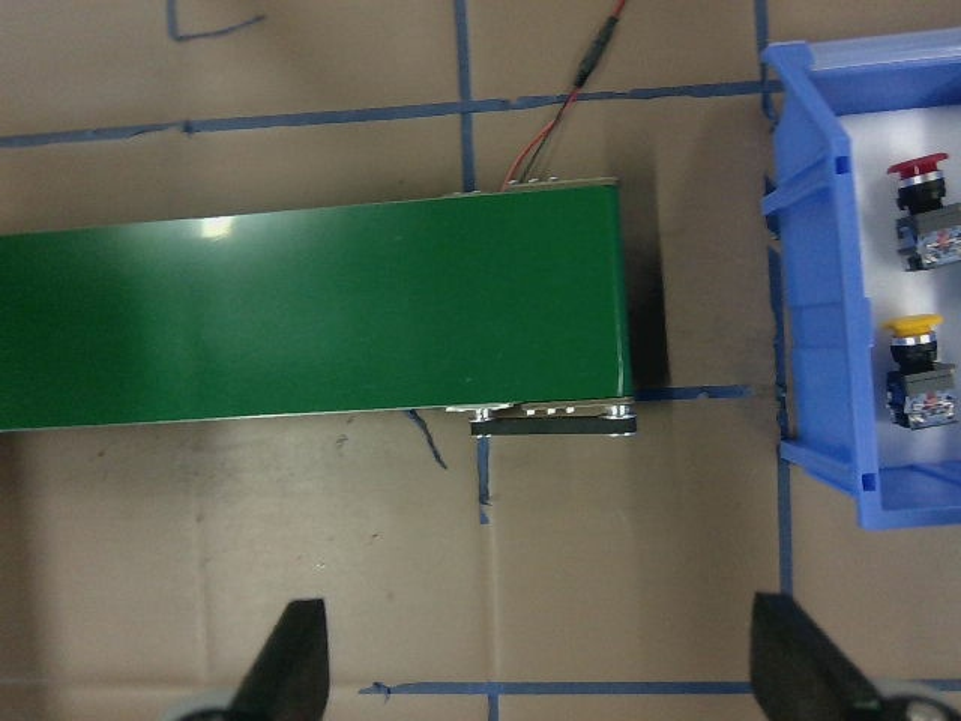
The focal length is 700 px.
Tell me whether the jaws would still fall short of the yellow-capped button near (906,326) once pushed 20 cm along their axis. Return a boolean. True
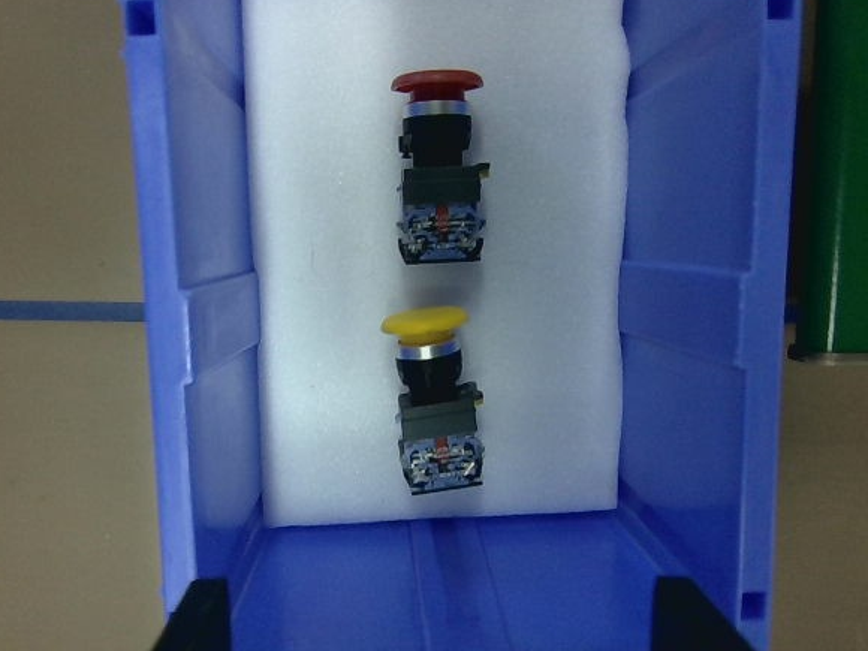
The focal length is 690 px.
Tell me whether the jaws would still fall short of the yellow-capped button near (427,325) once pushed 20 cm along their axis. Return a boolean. False
